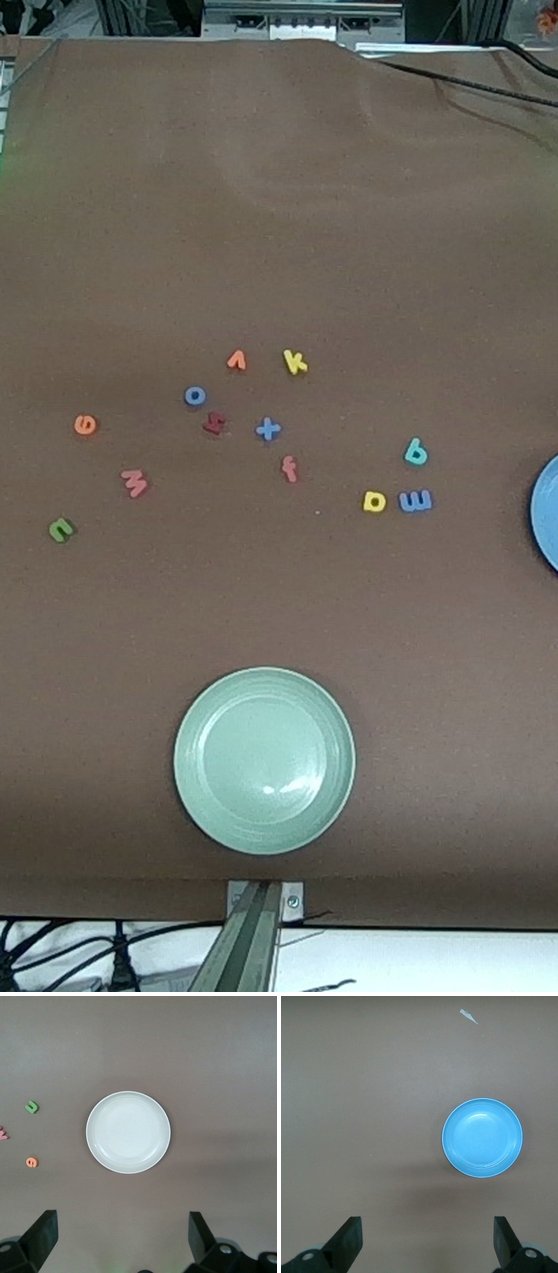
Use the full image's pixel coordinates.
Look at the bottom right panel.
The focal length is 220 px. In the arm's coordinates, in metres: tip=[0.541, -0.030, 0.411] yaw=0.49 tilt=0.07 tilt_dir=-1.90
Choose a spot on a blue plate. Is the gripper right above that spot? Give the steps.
Blue plate: pixel (482, 1137)
Going straight down, the gripper lands at: (446, 1140)
Gap right in the picture ≈ 0.090 m
Gap up in the picture ≈ 0.003 m
Picture right, in the arm's axes = (cos(yaw), sin(yaw)) = (cos(0.49), sin(0.49)) = (0.882, 0.471)
Picture up, in the arm's axes = (-sin(yaw), cos(yaw)) = (-0.471, 0.882)
Move = gap right · picture right + gap up · picture up = 0.090 · (0.882, 0.471) + 0.003 · (-0.471, 0.882) = (0.078, 0.045) m
New position = tip + move = (0.541, -0.030) + (0.078, 0.045) = (0.619, 0.015) m
Length of the move = √(0.078² + 0.045²) = 0.090 m
Lined up (within 0.02 m)? 0.090 ≥ 0.02, so no
